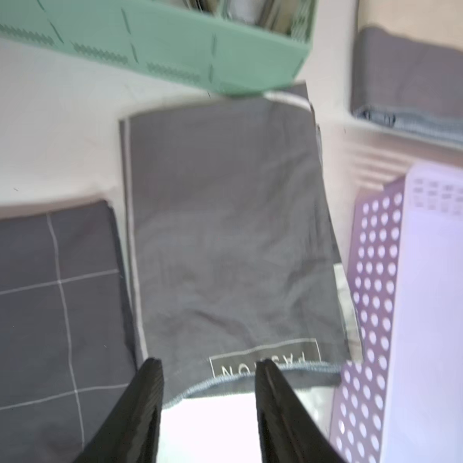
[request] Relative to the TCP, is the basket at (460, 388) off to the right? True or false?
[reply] True
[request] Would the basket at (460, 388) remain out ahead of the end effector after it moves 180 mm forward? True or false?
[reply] False
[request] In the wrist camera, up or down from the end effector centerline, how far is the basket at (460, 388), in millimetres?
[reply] 187 down
